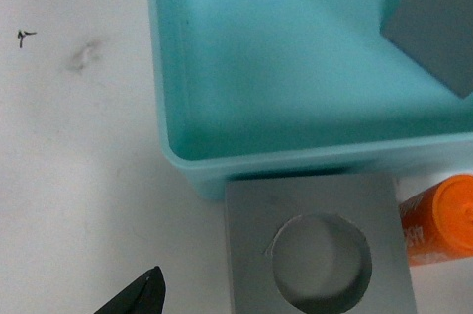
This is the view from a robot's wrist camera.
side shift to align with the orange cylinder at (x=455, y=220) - right by 8.4 centimeters
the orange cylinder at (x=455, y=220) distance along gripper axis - 9.5 centimeters
